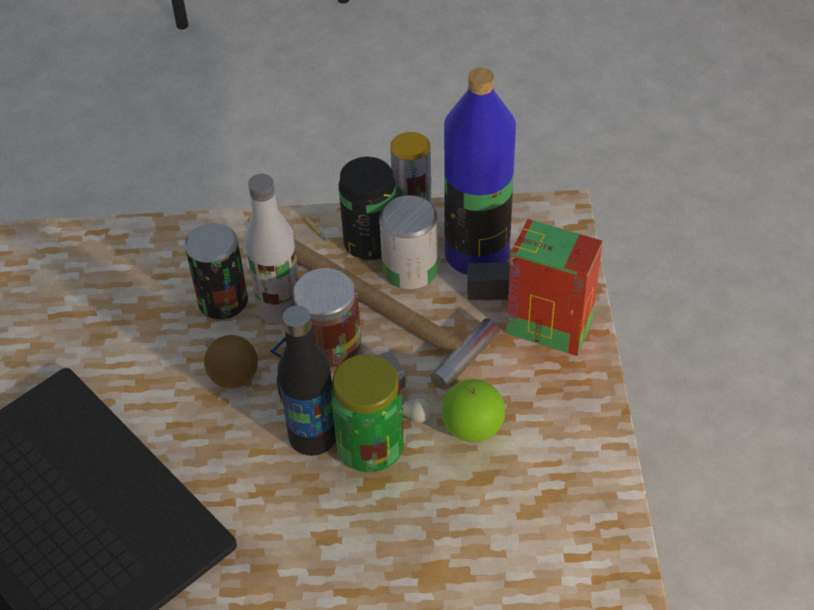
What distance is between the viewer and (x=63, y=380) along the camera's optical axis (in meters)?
1.70

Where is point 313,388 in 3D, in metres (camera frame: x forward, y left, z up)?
(1.533, 0.105, -0.094)

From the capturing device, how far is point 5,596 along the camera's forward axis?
4.966 ft

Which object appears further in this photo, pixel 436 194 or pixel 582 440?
pixel 436 194

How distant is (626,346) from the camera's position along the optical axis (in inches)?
99.22

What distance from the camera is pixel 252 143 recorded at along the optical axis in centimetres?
288.9

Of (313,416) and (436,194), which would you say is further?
(436,194)

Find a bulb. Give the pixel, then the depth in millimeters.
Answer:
(416, 410), 1642 millimeters

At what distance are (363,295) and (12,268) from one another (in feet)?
1.59

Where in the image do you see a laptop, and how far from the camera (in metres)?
[93, 509], 1.582 metres

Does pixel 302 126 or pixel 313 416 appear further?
pixel 302 126

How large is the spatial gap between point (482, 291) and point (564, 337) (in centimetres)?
13.4

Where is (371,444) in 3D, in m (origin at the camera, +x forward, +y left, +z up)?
(1.566, 0.041, -0.161)

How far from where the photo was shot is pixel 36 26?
124.18 inches

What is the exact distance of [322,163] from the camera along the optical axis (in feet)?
9.34

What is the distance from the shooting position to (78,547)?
5.083 ft

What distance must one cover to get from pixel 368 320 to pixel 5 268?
0.50m

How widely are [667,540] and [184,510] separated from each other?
0.98m

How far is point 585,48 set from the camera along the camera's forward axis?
305.6cm
